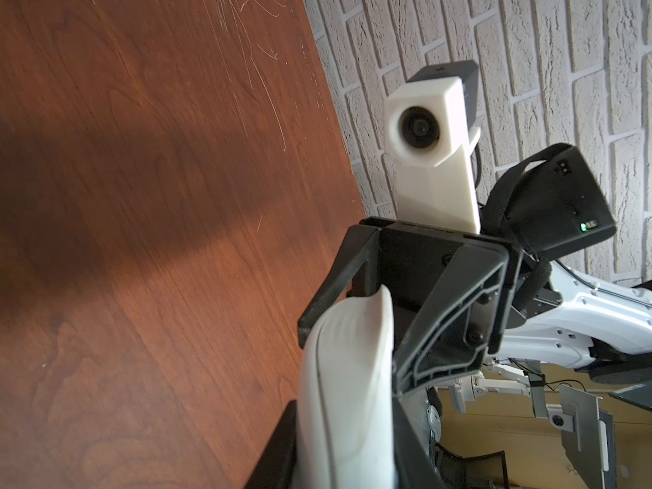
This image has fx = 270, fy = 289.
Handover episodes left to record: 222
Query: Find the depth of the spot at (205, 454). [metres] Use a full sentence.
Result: By my estimate, the spot at (205, 454) is 0.221 meters from the camera.
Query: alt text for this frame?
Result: Two robot grippers meet at a smooth white object above a reddish-brown wood surface.
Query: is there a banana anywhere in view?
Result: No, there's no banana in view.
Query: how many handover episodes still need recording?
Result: 222 episodes
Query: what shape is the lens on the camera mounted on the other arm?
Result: The lens is round.
